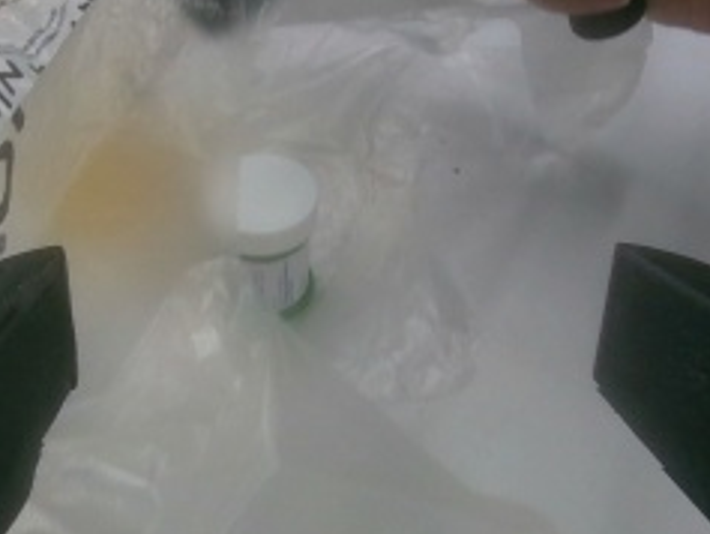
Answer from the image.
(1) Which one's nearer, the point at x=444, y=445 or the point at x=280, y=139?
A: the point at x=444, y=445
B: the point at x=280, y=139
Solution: A
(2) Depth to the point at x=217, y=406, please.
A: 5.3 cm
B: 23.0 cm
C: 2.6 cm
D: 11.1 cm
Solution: B
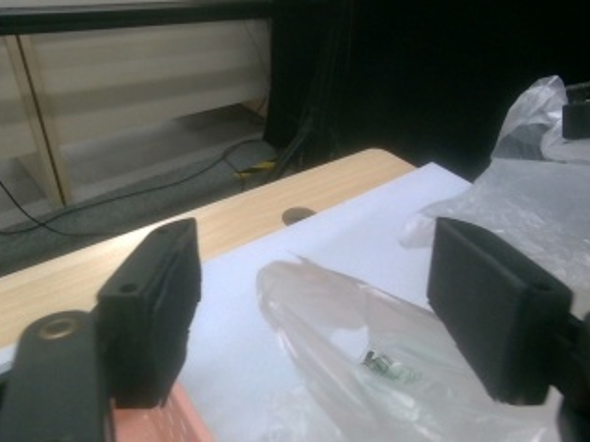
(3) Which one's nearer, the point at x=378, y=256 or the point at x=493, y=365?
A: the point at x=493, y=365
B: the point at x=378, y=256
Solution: A
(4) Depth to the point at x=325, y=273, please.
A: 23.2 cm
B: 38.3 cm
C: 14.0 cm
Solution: B
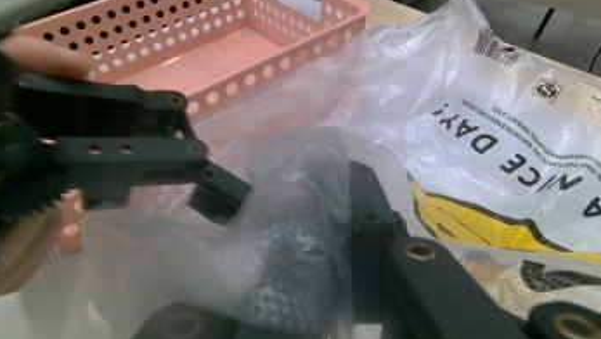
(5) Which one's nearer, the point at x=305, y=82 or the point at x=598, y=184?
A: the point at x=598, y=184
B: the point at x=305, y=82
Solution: A
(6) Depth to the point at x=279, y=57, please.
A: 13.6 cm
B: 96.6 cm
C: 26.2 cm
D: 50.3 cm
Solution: C
